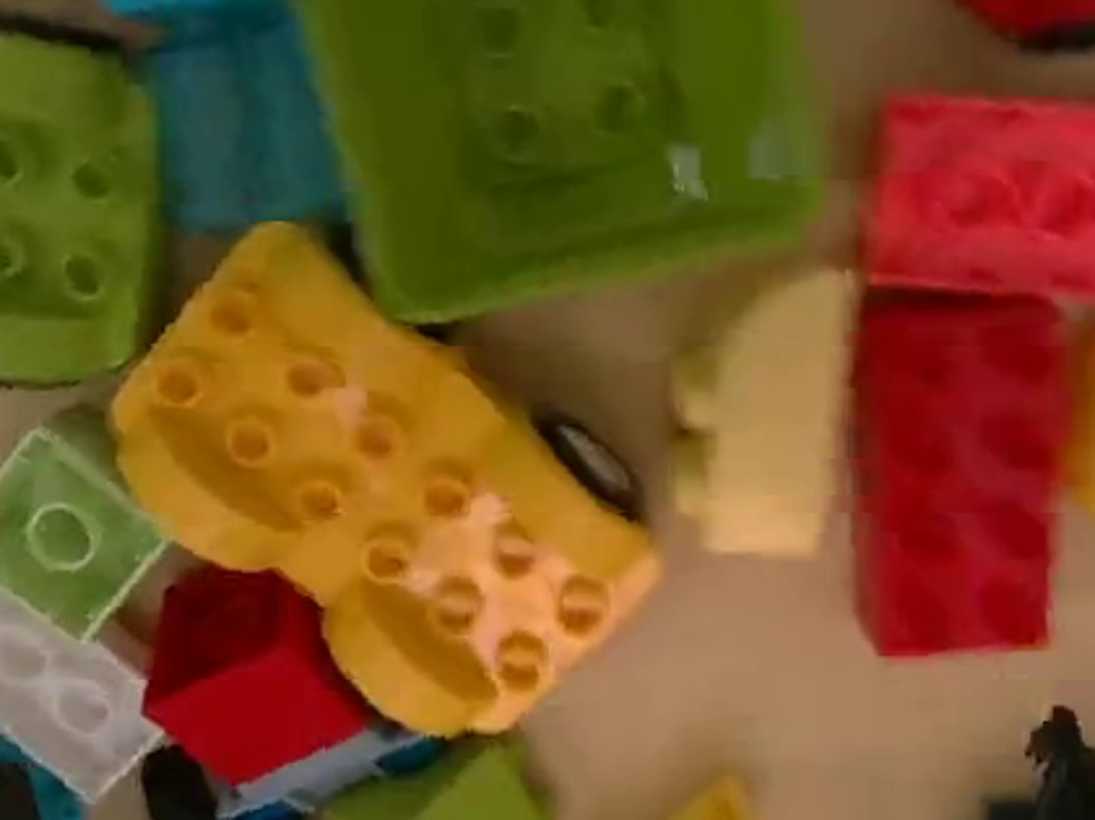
<question>Need the yellow block near (x=300, y=441)'s length.</question>
<answer>~0.095 m.</answer>
<question>For a two-finger grasp, how wide is the yellow block near (x=300, y=441)?</question>
<answer>~0.051 m.</answer>
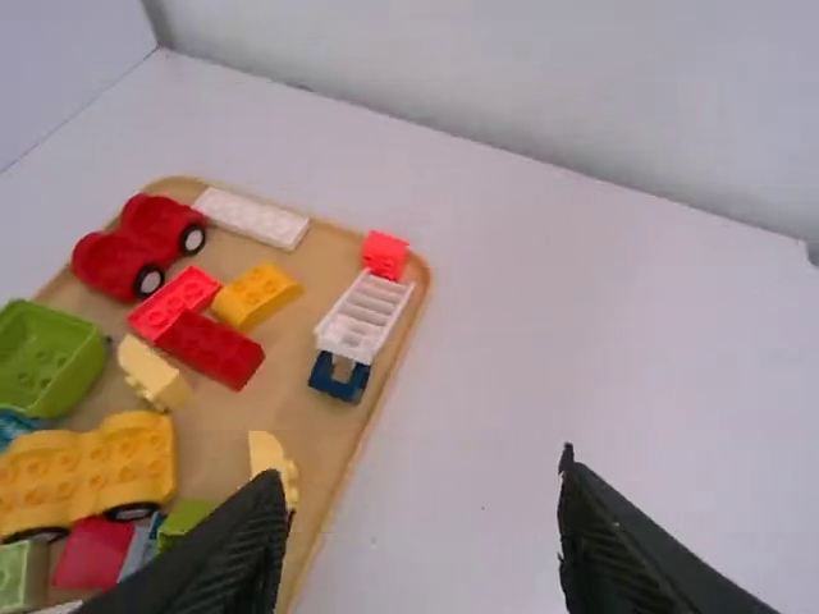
<question>Need the red block near (x=206, y=344)'s length.</question>
<answer>~0.066 m.</answer>
<question>For a two-finger grasp, how wide is the red block near (x=206, y=344)?</question>
<answer>~0.034 m.</answer>
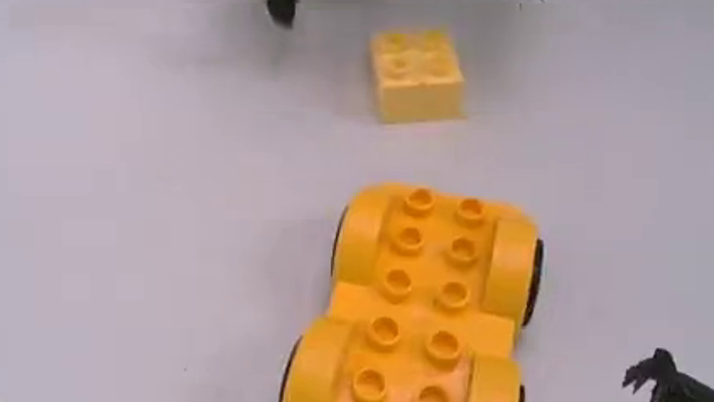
<question>For a two-finger grasp, how wide is the block near (x=416, y=65)?</question>
<answer>~0.034 m.</answer>
